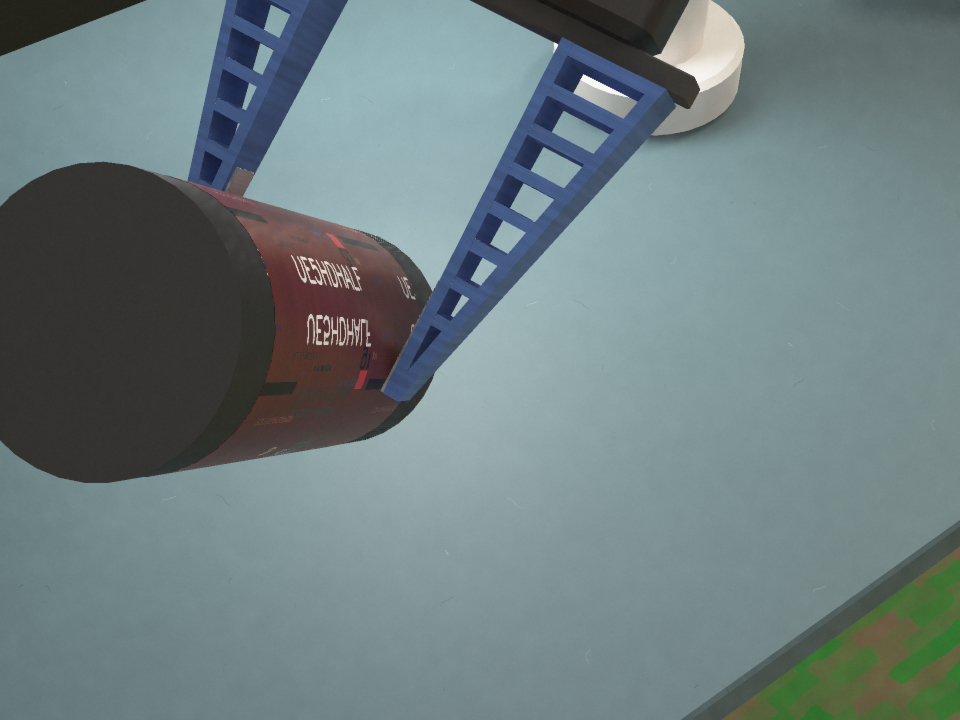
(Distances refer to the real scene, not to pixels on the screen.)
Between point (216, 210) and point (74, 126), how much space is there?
2.019ft

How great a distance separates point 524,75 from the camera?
0.84m

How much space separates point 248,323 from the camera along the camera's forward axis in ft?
0.80

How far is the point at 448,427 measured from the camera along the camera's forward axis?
66.1 cm

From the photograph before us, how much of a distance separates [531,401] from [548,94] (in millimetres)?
371

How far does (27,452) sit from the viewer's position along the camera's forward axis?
25.1cm

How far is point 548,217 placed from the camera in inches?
12.25

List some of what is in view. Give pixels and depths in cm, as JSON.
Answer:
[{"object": "bottle", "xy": [189, 326], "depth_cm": 24.3}]

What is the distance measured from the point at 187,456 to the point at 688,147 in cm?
59.4

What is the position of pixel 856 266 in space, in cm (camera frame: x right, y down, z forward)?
(20.7, -5.2, 72.9)

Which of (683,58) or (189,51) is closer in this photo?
(683,58)

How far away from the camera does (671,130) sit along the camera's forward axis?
0.80m

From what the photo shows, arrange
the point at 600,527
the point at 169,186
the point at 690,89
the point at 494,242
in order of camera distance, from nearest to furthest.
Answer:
the point at 169,186 < the point at 690,89 < the point at 600,527 < the point at 494,242

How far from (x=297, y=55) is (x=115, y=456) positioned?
131 millimetres

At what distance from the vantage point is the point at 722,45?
0.80 meters

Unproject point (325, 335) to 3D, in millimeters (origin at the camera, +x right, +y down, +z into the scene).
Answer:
(-33, -5, 280)

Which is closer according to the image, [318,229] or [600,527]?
[318,229]

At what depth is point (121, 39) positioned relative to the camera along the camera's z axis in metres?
0.88
